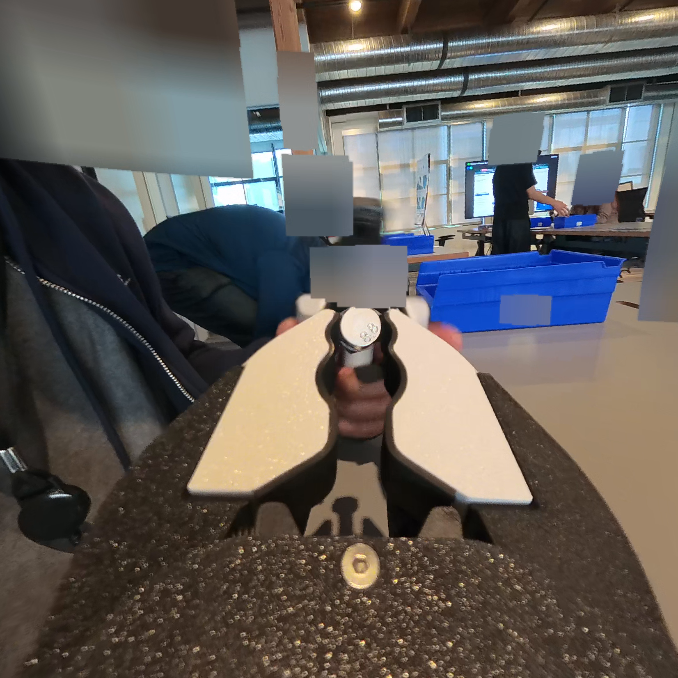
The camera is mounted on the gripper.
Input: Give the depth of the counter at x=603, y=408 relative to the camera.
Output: ~11.9 in
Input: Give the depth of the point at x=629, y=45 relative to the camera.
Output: ~152.4 in
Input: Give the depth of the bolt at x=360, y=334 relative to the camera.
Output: ~5.0 in
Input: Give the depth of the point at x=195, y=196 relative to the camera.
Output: ~149.3 in
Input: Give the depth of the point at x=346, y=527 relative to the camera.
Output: ~8.7 in
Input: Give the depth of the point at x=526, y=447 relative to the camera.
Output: ~2.8 in
